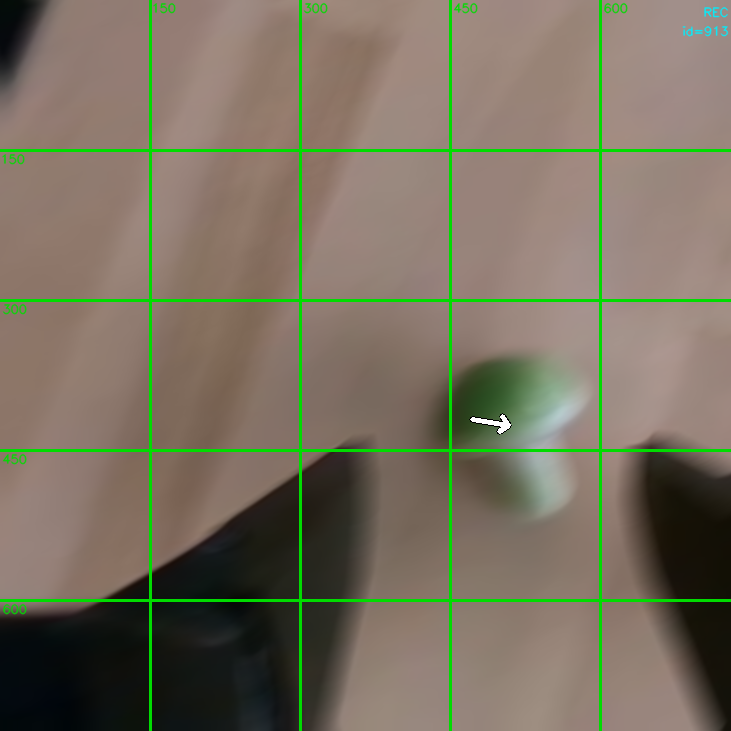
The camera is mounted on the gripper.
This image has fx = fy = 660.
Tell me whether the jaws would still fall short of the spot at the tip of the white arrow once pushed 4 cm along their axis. no
